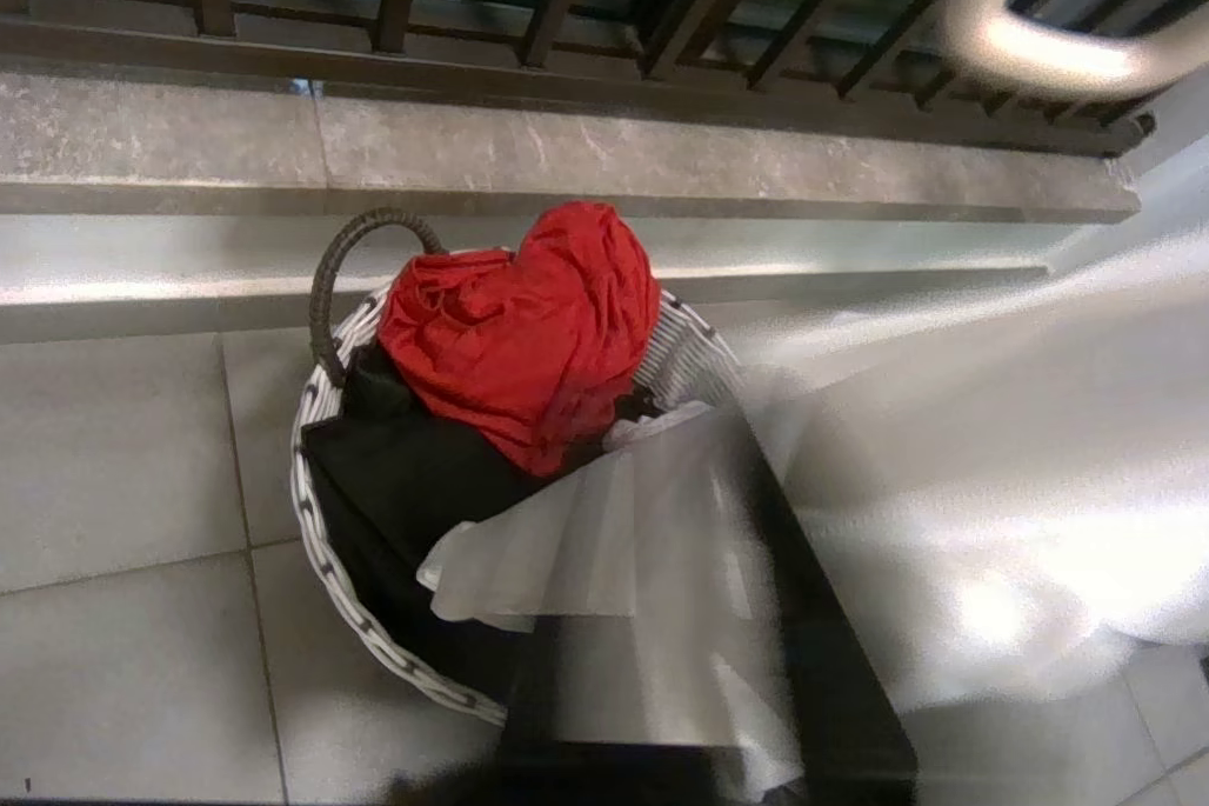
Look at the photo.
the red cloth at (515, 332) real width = 19.9 centimetres
